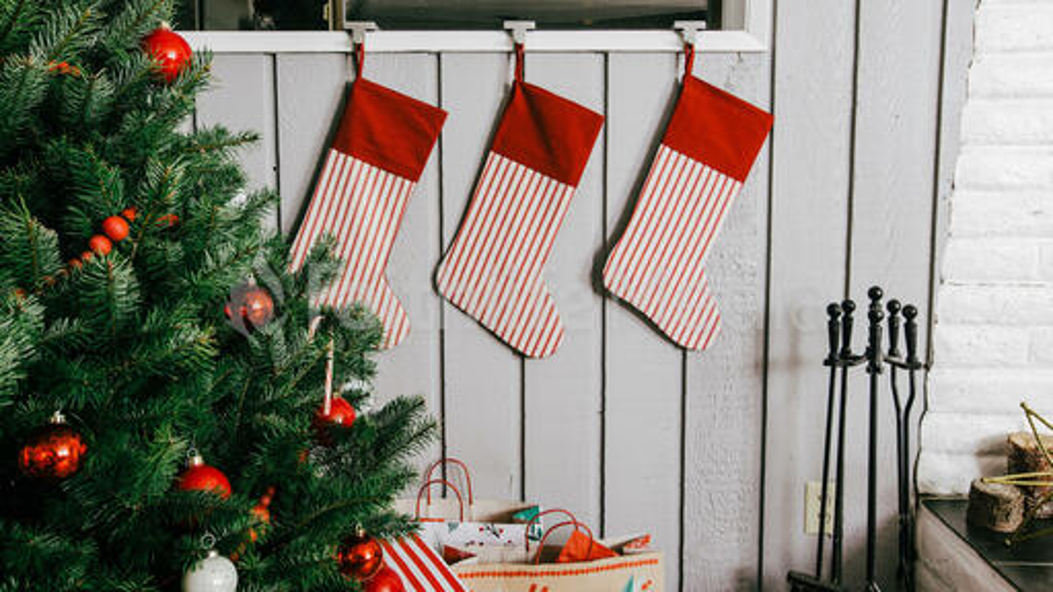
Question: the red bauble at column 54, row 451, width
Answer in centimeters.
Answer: around 7.1 cm

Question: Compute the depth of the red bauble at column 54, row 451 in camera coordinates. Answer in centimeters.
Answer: around 113.0 cm

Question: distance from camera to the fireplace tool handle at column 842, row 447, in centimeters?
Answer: around 179.3 cm

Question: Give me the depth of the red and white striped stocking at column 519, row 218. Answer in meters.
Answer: around 1.891 m

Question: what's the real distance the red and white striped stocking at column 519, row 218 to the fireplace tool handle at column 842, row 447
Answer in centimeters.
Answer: around 67.6 cm

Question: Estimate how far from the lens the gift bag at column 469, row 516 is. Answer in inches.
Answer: around 74.0 in

